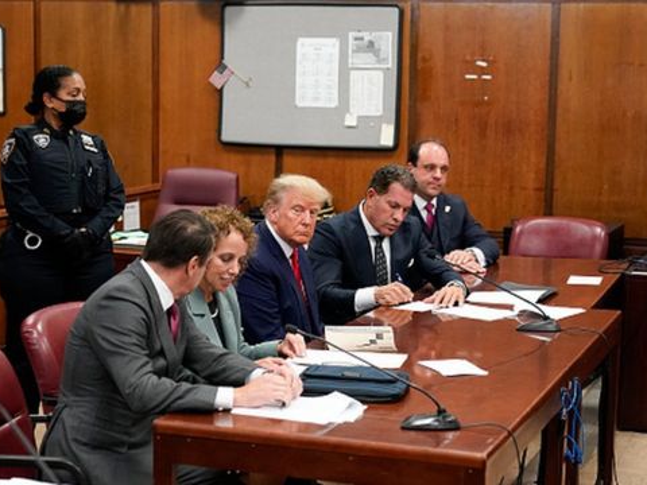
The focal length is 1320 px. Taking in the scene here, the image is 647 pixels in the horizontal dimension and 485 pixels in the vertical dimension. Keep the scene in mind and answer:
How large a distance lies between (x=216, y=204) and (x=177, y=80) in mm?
1152

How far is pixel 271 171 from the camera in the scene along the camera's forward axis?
28.0 ft

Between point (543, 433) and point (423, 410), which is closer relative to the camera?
point (423, 410)

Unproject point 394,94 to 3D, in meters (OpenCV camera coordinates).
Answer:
(0.44, -0.91, 8.15)

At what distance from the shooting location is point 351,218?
5.40 m

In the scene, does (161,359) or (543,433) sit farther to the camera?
(543,433)

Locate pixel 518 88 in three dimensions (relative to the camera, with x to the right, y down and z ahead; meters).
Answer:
(1.16, -0.92, 7.92)

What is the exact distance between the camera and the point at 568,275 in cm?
603

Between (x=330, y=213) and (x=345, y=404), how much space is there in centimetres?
479

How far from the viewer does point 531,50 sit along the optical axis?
786 centimetres

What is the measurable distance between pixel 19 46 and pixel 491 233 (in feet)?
11.5

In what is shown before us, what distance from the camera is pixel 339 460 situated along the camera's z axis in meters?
3.08

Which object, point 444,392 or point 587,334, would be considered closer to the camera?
point 444,392

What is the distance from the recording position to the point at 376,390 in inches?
137

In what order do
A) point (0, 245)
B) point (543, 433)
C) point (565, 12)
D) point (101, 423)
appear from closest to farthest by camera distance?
point (101, 423) < point (543, 433) < point (0, 245) < point (565, 12)

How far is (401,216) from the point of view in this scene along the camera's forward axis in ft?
17.4

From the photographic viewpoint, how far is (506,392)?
3.63 m

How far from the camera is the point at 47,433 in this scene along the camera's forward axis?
3.40 m

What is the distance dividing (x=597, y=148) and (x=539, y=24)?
805 mm

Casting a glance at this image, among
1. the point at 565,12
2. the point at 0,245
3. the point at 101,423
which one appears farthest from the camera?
the point at 565,12

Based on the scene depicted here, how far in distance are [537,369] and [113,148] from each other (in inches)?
217

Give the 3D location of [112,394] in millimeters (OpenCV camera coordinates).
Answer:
(-540, 388, 3367)

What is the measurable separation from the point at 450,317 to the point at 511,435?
1.65m
